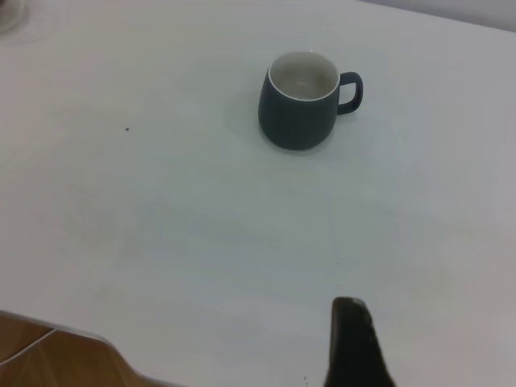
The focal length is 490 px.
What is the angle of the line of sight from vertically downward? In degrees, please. 31
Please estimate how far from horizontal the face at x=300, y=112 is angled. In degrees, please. 87
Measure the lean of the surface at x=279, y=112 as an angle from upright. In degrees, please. 4
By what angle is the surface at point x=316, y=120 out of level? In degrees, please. 86
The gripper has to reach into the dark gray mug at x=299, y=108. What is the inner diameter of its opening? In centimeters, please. 7.9
